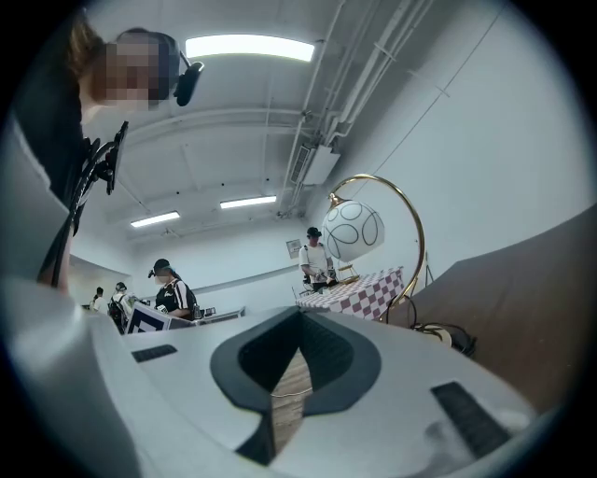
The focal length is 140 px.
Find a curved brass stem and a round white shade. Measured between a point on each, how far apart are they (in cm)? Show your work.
Curved brass stem: pixel (332, 196), depth ≈ 31.3 cm
Round white shade: pixel (353, 230), depth ≈ 23.2 cm
Difference across the image ≈ 8.3 cm
Depth difference = 31.3 − 23.2 = 8.1 cm
Straight-line distance = √(difference across the image² + depth difference²) = √(8.3² + 8.1²) = 11.6 cm
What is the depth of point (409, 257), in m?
1.72
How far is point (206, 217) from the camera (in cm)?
333.5
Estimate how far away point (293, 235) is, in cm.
426.5
